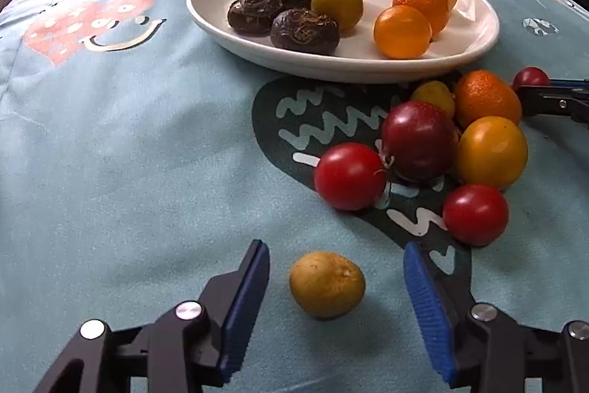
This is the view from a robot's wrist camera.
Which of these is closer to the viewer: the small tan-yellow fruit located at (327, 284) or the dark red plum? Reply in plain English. Depth-wise, of the small tan-yellow fruit located at (327, 284) and the dark red plum, the nearer is the small tan-yellow fruit.
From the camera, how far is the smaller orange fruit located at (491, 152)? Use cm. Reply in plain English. The distance from the camera to the smaller orange fruit located at (491, 152) is 15 cm.
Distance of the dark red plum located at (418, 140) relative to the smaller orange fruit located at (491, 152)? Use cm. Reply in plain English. Going straight from the smaller orange fruit located at (491, 152) to the dark red plum covers 4 cm.
